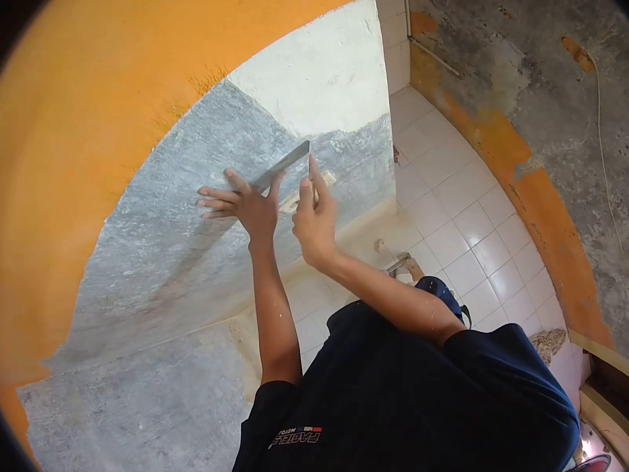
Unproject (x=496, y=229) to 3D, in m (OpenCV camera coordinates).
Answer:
(1.498, -0.071, 1.590)

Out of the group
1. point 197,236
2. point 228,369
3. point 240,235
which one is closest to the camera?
point 197,236

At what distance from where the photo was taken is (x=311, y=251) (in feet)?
1.145

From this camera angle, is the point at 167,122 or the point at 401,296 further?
the point at 401,296

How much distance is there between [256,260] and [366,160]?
15.04 inches

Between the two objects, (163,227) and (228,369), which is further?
(228,369)

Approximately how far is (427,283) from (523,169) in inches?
55.70

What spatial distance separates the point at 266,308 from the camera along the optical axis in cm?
40.9

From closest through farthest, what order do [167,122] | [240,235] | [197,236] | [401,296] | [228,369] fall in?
[167,122] < [401,296] < [197,236] < [240,235] < [228,369]

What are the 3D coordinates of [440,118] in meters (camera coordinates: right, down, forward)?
(1.079, -1.045, 1.720)

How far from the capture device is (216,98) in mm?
223

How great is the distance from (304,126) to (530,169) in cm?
159.5

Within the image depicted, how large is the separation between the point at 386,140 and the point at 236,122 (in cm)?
40.1

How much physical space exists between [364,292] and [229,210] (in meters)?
0.293

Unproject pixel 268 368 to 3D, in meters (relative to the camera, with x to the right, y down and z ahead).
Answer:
(-0.082, 0.225, 0.367)

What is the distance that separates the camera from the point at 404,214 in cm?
188.5

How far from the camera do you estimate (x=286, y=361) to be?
0.374 meters

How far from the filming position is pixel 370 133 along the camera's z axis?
1.584 feet

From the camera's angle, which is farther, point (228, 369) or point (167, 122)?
point (228, 369)

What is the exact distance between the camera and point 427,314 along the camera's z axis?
1.089 feet

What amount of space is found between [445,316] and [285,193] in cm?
41.4

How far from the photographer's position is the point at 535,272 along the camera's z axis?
54.31 inches

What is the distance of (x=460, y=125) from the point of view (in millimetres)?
1574
